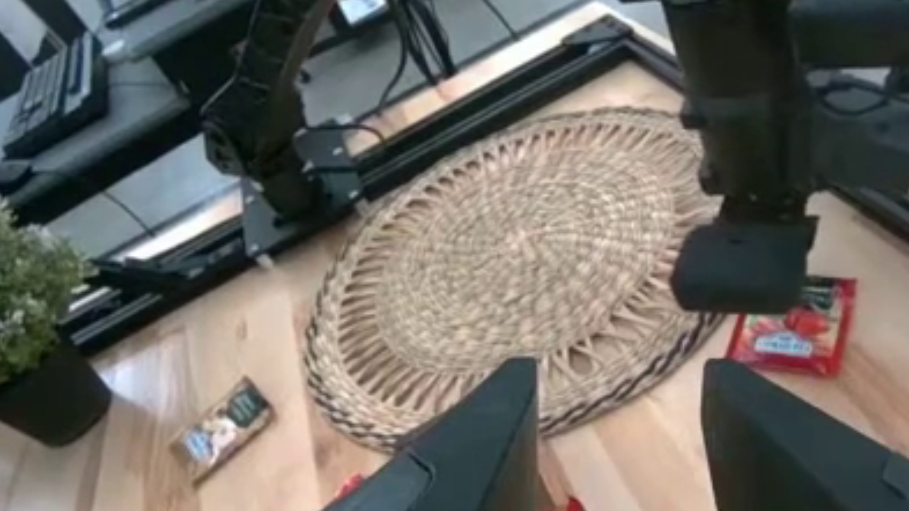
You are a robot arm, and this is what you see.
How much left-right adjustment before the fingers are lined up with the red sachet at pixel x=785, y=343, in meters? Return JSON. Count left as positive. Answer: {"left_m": -0.126}
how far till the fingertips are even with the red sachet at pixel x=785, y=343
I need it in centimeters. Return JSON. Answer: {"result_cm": 29.5}
